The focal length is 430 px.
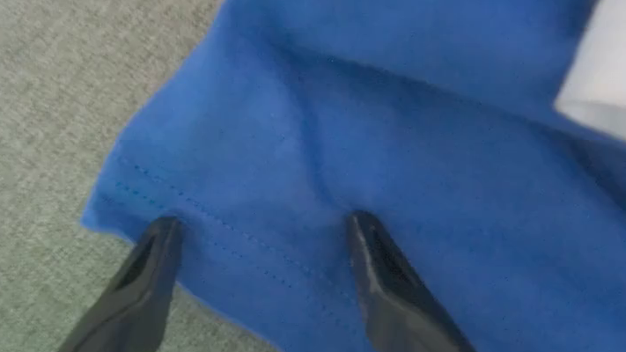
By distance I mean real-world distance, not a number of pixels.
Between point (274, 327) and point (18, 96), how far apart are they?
89 millimetres

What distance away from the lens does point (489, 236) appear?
0.093m

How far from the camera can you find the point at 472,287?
0.301 feet

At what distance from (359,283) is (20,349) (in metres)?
0.079

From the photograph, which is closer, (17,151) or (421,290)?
(421,290)

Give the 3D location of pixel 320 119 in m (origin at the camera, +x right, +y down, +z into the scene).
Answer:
(0.002, -0.013, 0.099)

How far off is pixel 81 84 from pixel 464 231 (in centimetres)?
9.9

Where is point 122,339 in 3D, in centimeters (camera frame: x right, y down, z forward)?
(-3.1, 2.7, 6.7)

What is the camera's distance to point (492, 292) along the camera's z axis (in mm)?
91

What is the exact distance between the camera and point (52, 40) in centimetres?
11.0

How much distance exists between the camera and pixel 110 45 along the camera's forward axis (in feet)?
0.356

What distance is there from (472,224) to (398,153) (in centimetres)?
2.2

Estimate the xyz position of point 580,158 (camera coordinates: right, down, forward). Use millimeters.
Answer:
(56, -4, 93)

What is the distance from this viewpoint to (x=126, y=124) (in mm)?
100

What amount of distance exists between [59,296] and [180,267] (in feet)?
0.098

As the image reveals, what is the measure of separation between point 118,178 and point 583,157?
0.335ft

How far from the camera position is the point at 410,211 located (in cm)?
9.6

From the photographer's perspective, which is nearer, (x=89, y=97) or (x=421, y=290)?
(x=421, y=290)

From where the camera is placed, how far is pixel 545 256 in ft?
0.297

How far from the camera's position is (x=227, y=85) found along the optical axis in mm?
99
